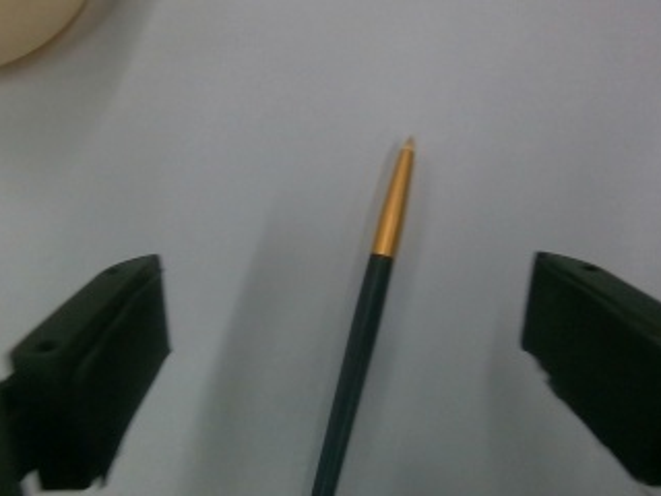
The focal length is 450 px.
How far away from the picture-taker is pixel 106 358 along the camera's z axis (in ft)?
0.22

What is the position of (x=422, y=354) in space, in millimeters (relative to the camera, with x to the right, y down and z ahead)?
(28, 33, 139)

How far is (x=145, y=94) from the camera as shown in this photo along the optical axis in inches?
5.85

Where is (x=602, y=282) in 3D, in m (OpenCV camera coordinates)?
(0.049, 0.006, 0.083)

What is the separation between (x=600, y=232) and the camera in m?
0.15

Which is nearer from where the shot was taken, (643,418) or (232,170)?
(643,418)

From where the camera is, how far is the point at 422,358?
139 millimetres

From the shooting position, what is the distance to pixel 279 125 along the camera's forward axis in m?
0.15

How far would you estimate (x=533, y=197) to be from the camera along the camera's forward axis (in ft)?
0.48

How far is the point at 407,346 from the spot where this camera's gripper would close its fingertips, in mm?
40

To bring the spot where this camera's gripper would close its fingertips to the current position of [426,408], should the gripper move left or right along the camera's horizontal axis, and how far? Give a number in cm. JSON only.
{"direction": "right", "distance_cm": 2.7}

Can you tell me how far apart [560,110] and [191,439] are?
0.520 ft

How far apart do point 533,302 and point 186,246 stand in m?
0.10

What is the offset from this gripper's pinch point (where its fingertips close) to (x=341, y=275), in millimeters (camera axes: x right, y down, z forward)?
(1, 1, 28)

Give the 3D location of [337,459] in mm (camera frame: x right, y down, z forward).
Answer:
(2, 61, 129)

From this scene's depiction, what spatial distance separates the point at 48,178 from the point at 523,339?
14.9 cm

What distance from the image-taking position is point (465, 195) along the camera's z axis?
0.15 meters

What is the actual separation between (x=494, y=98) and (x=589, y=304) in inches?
3.72

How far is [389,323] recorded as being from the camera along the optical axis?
5.53 inches

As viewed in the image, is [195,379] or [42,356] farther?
[195,379]

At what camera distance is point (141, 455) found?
5.19 inches

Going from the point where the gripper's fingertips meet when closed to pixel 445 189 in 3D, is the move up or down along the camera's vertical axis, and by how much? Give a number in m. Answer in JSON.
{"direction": "up", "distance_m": 0.026}

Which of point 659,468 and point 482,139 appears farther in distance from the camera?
point 482,139

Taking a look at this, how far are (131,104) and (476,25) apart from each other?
0.397 ft

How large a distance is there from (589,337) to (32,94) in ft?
0.58
